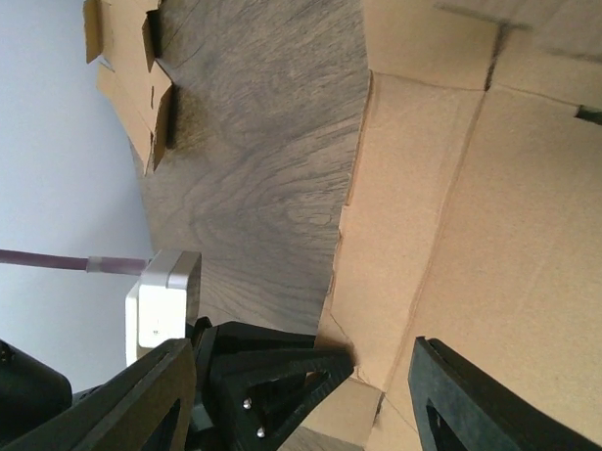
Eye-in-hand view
Operator: how far between the point at (216, 312) and the point at (546, 331)
Answer in inches.
Robot: 14.0
Operator: If you measured from the camera, how much farther would the point at (216, 312) be than the point at (17, 433), in inches?
Robot: 10.3
Operator: between the point at (17, 389) and the point at (546, 331) which is further from camera
Robot: point at (17, 389)
Operator: Tell me the distance from the viewpoint to the point at (316, 162). Answer in inches.
Robot: 9.2
